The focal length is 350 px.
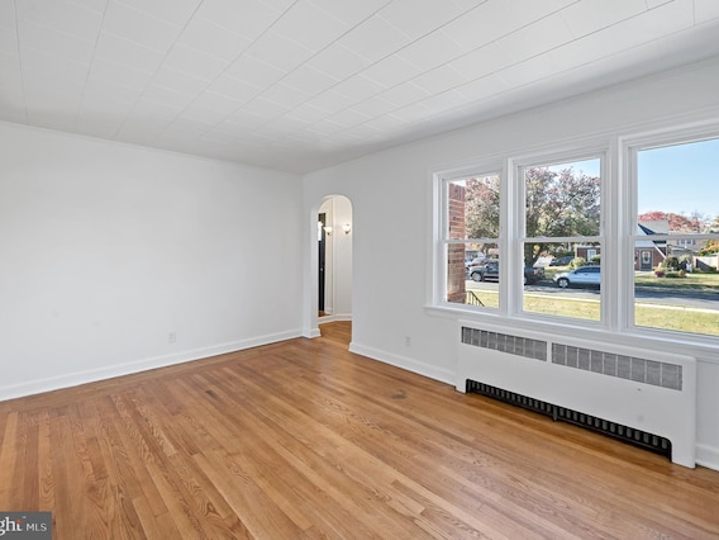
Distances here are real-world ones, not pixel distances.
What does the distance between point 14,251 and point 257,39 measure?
328 centimetres

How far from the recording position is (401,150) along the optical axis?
164 inches

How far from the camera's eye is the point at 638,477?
6.99 ft

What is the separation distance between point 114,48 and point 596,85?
3.34 metres

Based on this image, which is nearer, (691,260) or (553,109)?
(691,260)

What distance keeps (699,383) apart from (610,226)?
1221 millimetres

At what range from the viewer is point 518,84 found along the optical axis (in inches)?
102

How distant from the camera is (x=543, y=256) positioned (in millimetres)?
3182

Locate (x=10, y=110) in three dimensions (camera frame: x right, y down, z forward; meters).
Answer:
(-3.05, -1.39, 3.14)

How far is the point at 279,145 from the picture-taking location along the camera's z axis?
13.5 feet

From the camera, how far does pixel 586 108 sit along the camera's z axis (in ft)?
9.01

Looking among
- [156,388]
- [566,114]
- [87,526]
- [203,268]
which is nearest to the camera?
[87,526]

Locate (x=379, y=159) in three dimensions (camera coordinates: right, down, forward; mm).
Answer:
(257, -1418, 4448)

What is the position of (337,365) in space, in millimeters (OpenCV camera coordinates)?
(-270, 1190, 4338)

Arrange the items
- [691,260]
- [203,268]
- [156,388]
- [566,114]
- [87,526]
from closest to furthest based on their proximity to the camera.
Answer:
[87,526]
[691,260]
[566,114]
[156,388]
[203,268]

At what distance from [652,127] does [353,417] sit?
10.4 feet

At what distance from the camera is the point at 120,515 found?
190 cm

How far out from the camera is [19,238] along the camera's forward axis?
3485 millimetres

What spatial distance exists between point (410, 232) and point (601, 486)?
9.30 feet

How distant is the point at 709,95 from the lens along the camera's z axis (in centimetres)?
222

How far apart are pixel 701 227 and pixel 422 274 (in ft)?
7.77

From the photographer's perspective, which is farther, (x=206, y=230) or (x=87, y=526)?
(x=206, y=230)

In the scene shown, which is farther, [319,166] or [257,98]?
[319,166]
